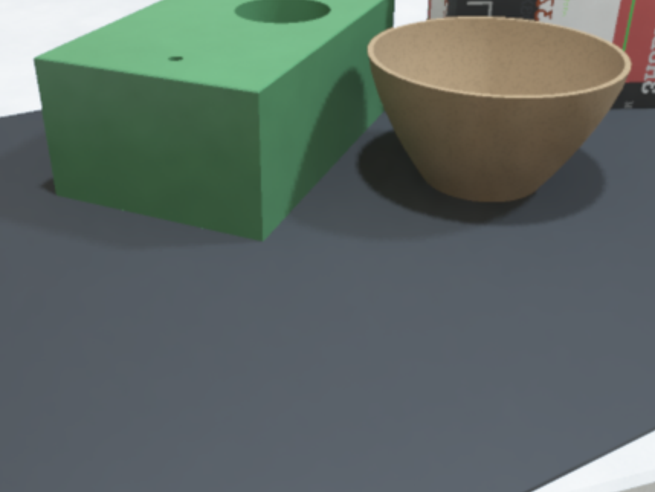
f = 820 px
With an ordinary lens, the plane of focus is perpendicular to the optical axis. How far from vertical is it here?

Approx. 31 deg.

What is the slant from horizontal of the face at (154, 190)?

Approx. 90 deg.

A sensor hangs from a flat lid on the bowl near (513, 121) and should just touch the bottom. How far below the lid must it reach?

Approx. 4.9 centimeters.

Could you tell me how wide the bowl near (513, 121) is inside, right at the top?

Approx. 9.3 centimeters.

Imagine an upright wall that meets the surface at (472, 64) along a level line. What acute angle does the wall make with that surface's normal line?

Approx. 67 deg.

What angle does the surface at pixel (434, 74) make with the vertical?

Approx. 25 deg.

